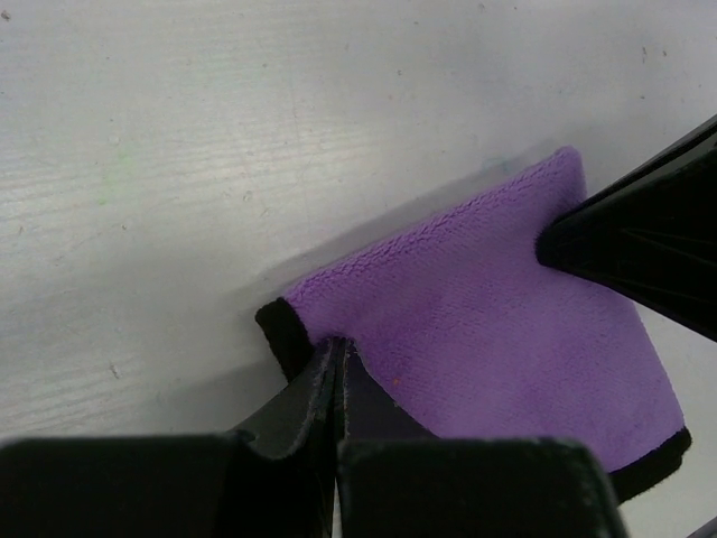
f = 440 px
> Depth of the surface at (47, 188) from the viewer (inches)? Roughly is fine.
5
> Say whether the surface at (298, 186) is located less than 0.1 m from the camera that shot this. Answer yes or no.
no
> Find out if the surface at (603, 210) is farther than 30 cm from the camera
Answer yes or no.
no
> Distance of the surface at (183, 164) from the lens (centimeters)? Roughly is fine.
14
